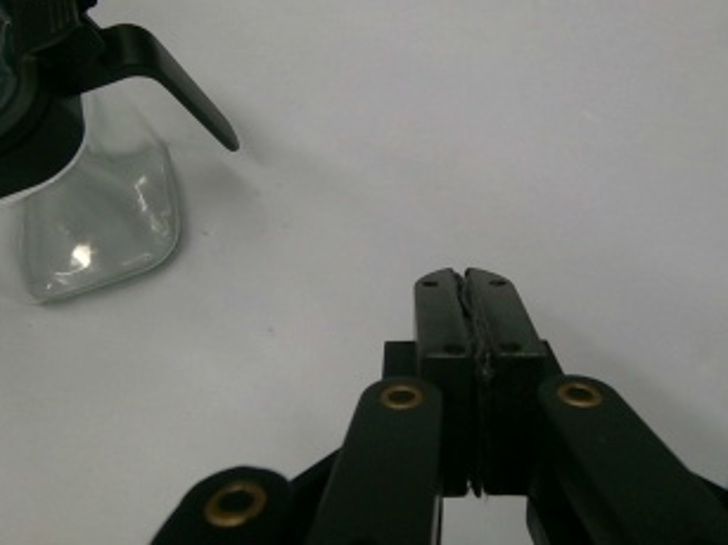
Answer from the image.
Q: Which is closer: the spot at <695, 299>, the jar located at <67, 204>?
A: the spot at <695, 299>
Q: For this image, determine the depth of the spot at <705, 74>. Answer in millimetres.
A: approx. 217 millimetres
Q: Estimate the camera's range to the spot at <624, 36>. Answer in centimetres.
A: approx. 23 centimetres
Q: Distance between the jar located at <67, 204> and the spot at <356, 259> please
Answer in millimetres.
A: approx. 132 millimetres
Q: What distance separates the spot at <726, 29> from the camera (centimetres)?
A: approx. 22 centimetres
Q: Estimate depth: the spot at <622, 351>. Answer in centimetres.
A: approx. 18 centimetres
